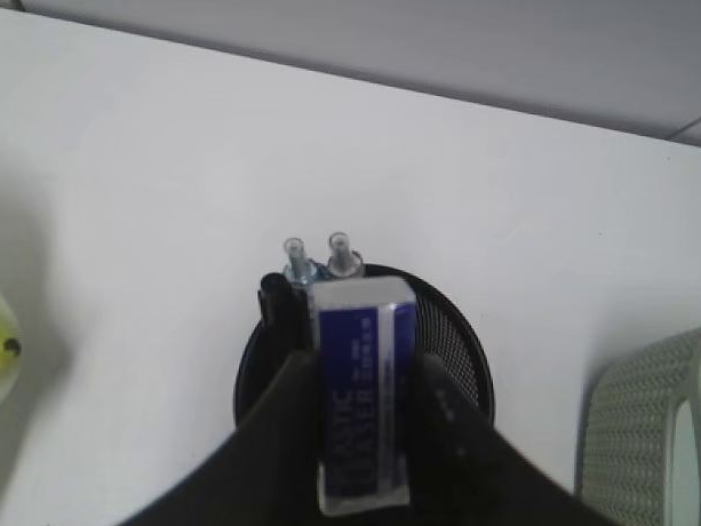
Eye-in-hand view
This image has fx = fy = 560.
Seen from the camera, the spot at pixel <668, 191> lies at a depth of 35 cm.
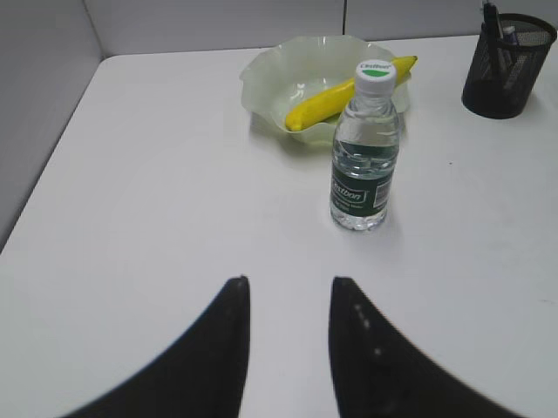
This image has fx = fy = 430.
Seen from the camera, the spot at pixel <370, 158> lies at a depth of 36 cm.
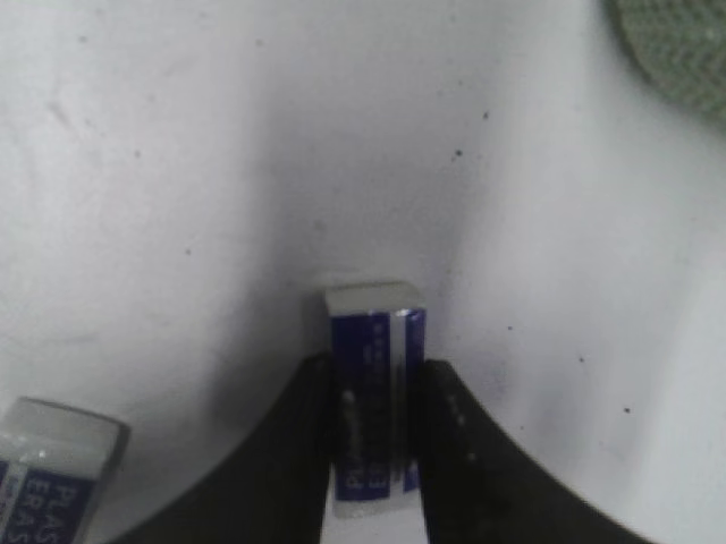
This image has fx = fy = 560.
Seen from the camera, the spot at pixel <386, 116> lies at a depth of 11 cm.
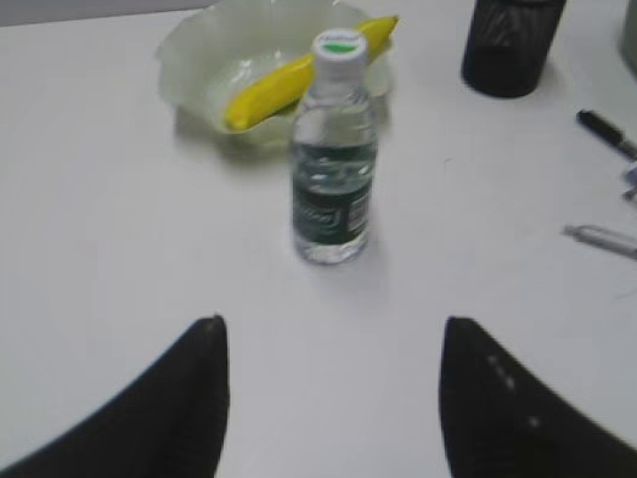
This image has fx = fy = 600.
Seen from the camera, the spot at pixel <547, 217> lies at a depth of 47 cm.
